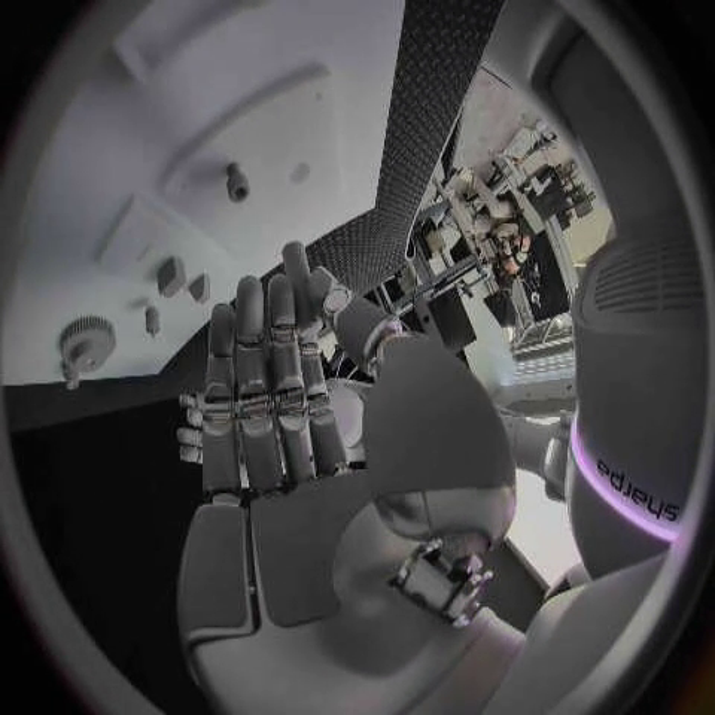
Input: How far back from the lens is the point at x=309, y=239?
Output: 213 mm
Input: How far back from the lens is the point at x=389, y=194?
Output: 219 mm
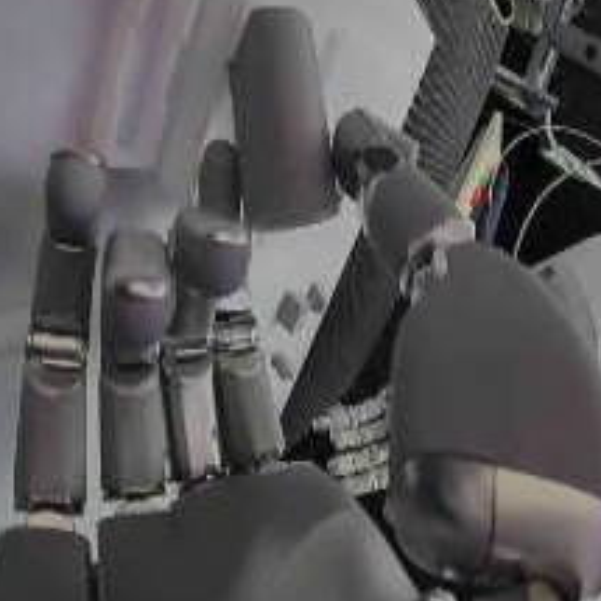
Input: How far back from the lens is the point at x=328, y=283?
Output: 335 mm
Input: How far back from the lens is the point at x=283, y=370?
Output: 293 mm
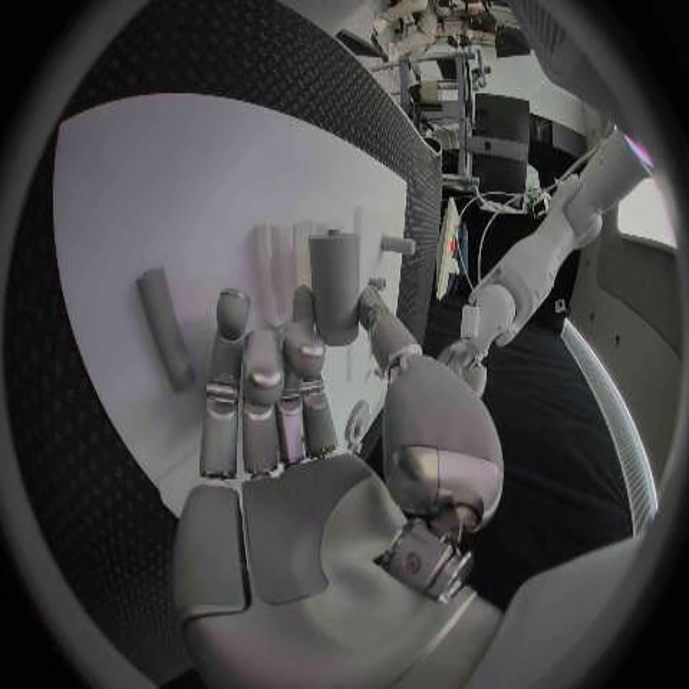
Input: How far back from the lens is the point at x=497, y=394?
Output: 1072 mm
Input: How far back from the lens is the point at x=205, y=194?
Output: 76 mm
